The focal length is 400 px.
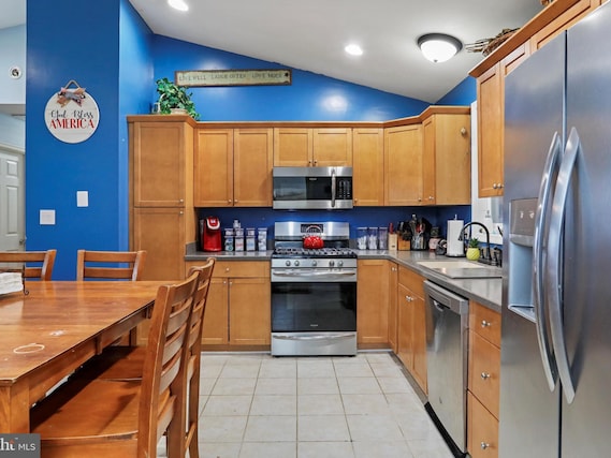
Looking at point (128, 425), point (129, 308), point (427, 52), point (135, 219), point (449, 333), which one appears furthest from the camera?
point (135, 219)

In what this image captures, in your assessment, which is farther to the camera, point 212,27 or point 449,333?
point 212,27

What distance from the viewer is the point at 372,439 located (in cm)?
224

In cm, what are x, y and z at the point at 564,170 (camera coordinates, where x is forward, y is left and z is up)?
(102, -67, 15)

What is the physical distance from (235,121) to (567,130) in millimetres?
3435

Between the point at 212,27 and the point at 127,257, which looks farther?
the point at 212,27

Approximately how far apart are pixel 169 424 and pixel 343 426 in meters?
1.26

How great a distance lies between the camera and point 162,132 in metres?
3.61

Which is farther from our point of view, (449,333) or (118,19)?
(118,19)

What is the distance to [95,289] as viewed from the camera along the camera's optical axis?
2030 mm

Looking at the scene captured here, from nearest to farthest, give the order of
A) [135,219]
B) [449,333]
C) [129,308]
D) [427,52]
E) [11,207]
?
[129,308] → [449,333] → [427,52] → [135,219] → [11,207]

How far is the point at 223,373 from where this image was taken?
3.21 m

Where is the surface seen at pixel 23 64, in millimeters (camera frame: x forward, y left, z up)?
(4153, 2942, 1713)

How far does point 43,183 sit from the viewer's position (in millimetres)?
3363

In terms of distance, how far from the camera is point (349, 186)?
12.9 ft

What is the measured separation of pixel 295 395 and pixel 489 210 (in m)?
2.07

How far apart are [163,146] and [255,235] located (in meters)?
1.25

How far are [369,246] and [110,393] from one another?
10.2 ft

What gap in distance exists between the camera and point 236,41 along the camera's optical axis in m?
3.94

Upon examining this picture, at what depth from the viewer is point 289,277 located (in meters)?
3.62

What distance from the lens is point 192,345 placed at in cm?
184

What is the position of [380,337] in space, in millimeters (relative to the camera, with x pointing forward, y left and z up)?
(3679, -700, -1009)

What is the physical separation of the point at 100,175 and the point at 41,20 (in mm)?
1367
